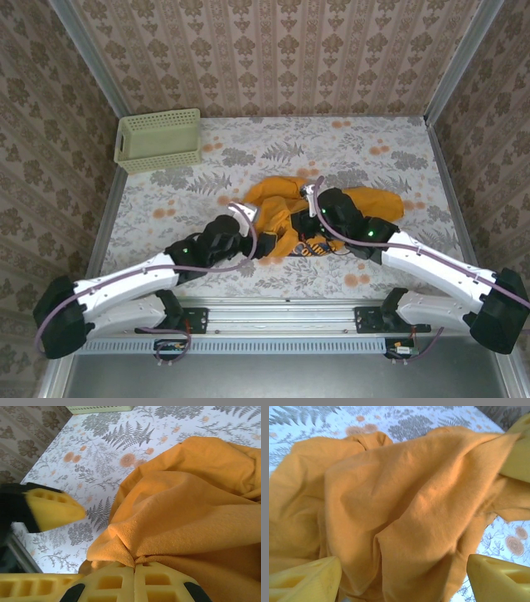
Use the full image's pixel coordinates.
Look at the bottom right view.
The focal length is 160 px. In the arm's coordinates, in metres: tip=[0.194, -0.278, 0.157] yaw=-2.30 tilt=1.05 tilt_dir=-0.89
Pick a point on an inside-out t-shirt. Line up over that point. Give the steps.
Inside-out t-shirt: pixel (399, 504)
Going straight down, the gripper lands at: (397, 567)
Error right in the image ~ 0.000 m
Error up in the image ~ 0.046 m
Image right, in the arm's axes = (cos(yaw), sin(yaw)) = (cos(-2.30), sin(-2.30)) = (-0.666, -0.746)
Image up, in the arm's axes = (-sin(yaw), cos(yaw)) = (0.746, -0.666)
Move = error right * image right + error up * image up = 0.000 * (-0.666, -0.746) + 0.046 * (0.746, -0.666) = (0.034, -0.031) m
Goal = tip + move = (0.194, -0.278) + (0.034, -0.031) = (0.228, -0.309) m
Length of the move = sqrt(0.034**2 + (-0.031)**2) = 0.046 m
Lined up already (within 0.02 m)? 0.046 >= 0.02, so no
